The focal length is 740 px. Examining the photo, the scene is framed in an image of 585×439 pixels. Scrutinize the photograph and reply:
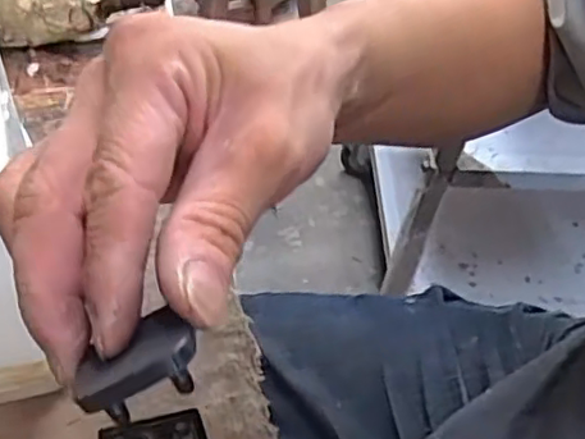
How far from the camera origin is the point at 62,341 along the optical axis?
18.1 centimetres

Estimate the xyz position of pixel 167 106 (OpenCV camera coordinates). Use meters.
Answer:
(-0.033, -0.028, 0.188)

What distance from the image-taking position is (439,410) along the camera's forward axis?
1.661 ft

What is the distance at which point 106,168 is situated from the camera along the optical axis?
179 millimetres

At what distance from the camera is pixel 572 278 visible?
1.063 meters

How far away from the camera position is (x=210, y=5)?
137.0 cm

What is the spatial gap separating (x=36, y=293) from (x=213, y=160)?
0.192ft

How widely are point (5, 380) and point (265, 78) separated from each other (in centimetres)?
18.7

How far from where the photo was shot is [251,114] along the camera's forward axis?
0.202m

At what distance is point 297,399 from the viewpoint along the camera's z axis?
0.532 metres

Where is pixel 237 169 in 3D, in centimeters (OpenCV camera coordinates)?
(-1.5, -1.3, 19.8)

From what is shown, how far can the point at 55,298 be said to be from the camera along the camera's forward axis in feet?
0.600

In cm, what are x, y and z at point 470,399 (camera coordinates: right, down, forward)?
(11.8, 12.2, 50.1)

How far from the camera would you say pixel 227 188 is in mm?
195
